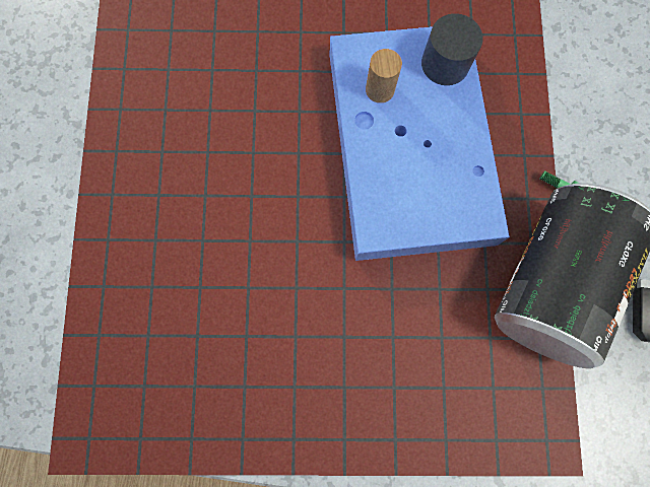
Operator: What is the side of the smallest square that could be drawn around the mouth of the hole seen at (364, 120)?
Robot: 1.5 cm.
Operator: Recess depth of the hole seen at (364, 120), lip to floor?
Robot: 0.4 cm.
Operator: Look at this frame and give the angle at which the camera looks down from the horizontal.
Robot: 77 deg.
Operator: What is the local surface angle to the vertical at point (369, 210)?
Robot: 90 deg.
